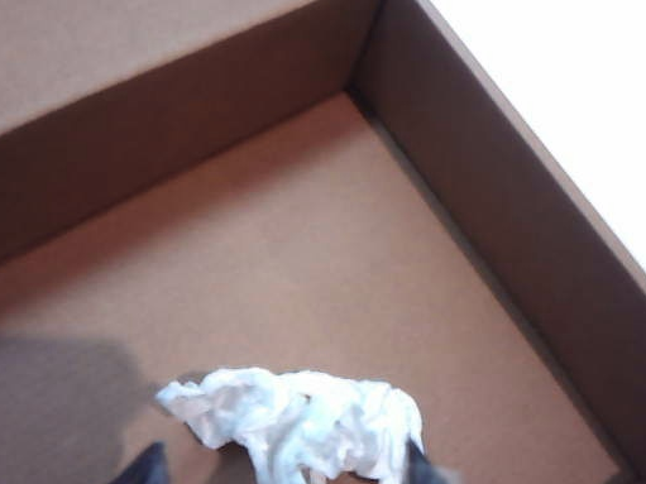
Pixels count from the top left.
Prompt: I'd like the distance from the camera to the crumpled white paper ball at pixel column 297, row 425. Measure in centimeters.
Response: 15.6 cm

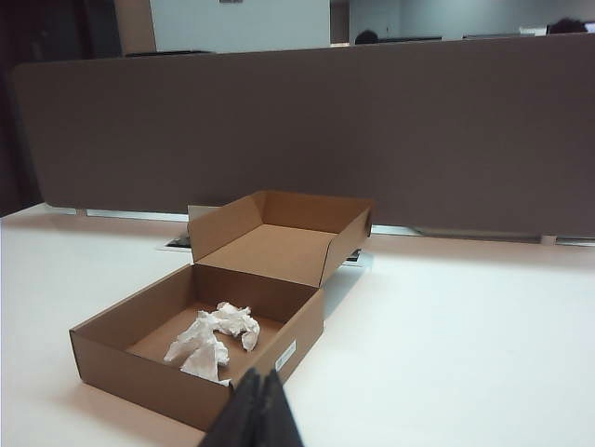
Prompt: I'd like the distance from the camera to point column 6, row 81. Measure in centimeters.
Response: 179.3 cm

